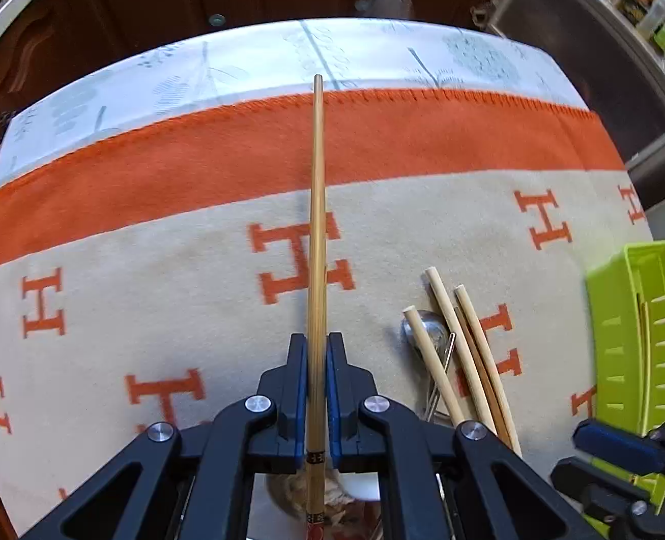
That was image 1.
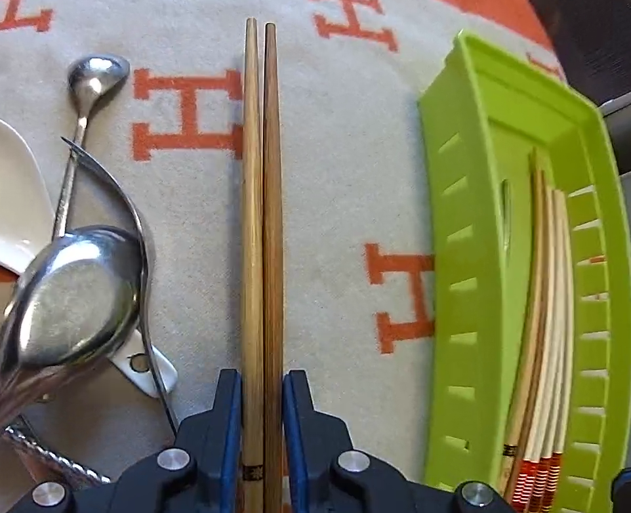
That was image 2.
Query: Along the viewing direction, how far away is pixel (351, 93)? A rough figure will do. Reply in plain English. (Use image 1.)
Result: The distance between the lens and pixel (351, 93) is 20 centimeters.
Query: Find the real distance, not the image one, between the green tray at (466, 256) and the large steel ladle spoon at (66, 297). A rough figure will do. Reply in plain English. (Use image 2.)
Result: distance from the green tray at (466, 256) to the large steel ladle spoon at (66, 297) is roughly 14 centimeters
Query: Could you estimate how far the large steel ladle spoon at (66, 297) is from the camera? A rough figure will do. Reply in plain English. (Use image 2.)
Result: The camera is separated from the large steel ladle spoon at (66, 297) by 10 centimeters.
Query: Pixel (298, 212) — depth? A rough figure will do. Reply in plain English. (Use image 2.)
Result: The depth of pixel (298, 212) is 16 centimeters.
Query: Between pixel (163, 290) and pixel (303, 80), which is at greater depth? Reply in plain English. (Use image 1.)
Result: Out of pixel (163, 290) and pixel (303, 80), the one further from the camera is pixel (303, 80).
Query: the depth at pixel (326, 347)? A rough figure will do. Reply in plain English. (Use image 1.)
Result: Measured from the camera, pixel (326, 347) is 11 centimeters away.
